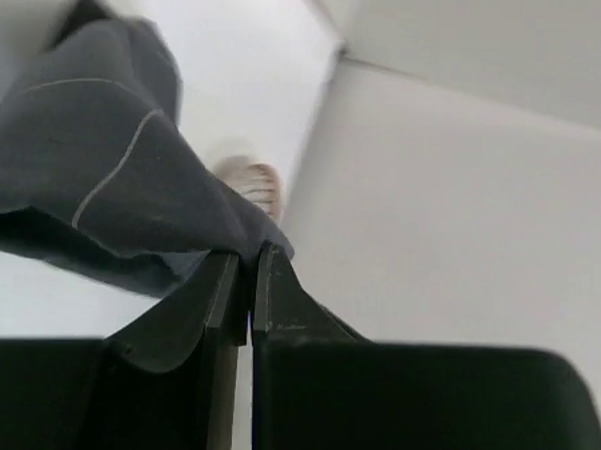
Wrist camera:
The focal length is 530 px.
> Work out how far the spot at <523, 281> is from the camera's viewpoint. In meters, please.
0.845m.
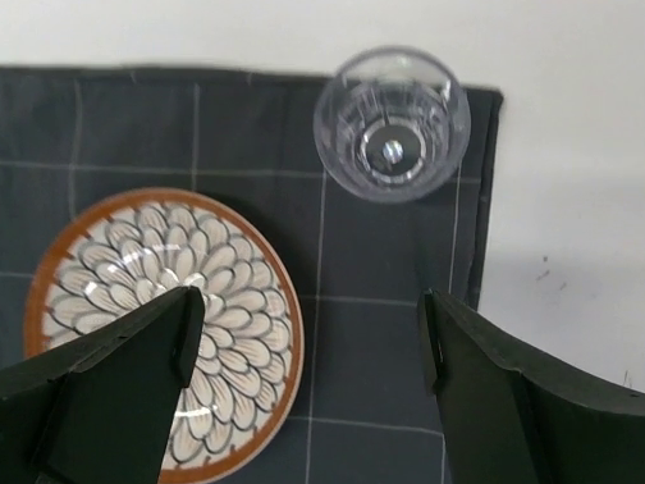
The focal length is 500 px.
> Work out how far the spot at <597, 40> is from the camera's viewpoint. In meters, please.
0.333m.
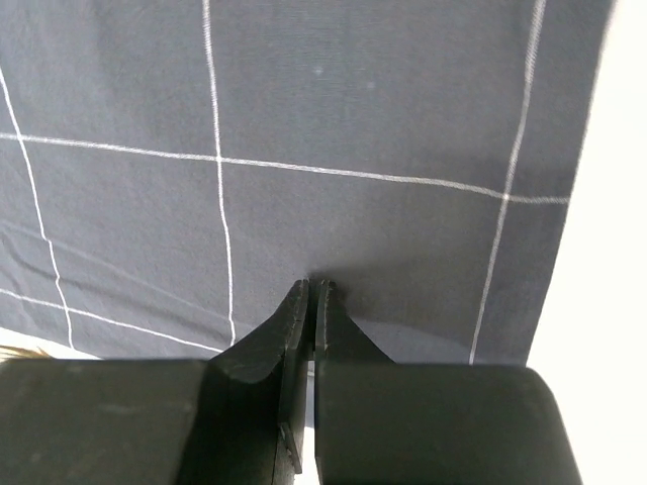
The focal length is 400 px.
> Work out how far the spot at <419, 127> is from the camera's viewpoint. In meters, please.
0.114m.
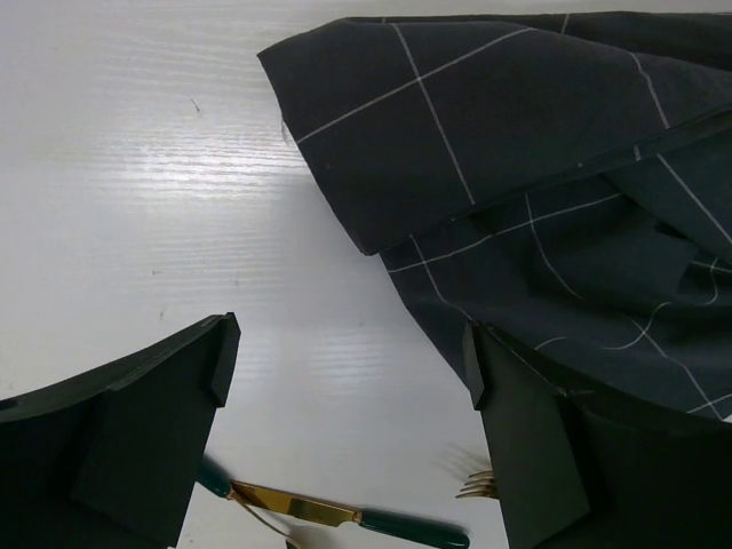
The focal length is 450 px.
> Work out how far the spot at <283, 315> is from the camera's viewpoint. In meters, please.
0.269m.
